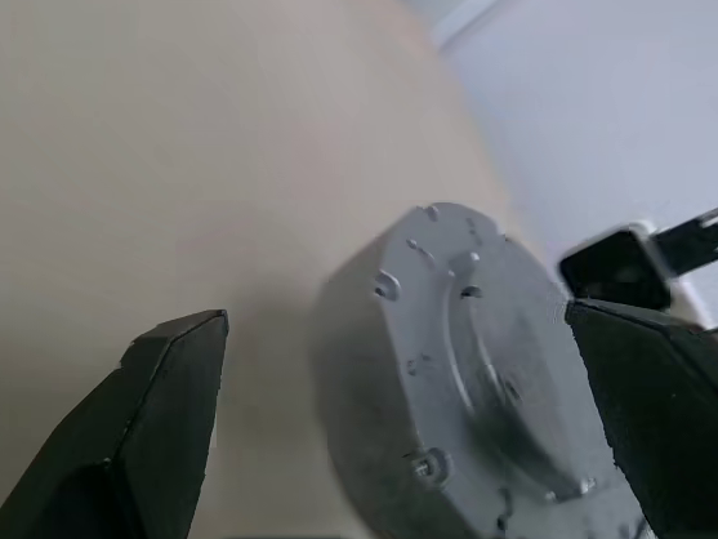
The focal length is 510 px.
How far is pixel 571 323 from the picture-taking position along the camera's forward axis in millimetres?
106

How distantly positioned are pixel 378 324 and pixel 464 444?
0.090ft

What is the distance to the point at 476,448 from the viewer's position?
0.097 metres

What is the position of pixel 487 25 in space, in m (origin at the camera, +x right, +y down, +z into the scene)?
(0.254, -0.483, 1.005)

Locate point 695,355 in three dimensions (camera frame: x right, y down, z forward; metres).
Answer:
(0.047, 0.012, 0.073)

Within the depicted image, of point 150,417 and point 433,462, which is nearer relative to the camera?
point 150,417

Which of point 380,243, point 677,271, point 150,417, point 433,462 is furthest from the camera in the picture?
point 677,271

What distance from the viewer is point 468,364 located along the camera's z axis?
0.348 feet

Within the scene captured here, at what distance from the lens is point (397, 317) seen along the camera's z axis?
0.102 meters

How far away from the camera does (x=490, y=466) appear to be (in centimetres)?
9.7

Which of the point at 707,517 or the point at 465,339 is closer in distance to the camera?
the point at 707,517

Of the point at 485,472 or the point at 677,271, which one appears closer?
the point at 485,472

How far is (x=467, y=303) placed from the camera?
11.3 centimetres

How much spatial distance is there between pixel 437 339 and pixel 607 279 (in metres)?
0.168

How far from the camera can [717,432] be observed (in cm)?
6.6

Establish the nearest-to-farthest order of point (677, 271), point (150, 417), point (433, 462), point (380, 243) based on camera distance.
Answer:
point (150, 417)
point (433, 462)
point (380, 243)
point (677, 271)

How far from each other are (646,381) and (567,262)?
0.602 ft

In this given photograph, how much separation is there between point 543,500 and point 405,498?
0.032 m

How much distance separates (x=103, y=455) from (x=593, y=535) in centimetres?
10.3

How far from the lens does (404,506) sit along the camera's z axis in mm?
93

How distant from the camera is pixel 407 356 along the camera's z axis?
0.098m

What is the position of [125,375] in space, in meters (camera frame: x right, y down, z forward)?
(-0.033, 0.015, 0.070)
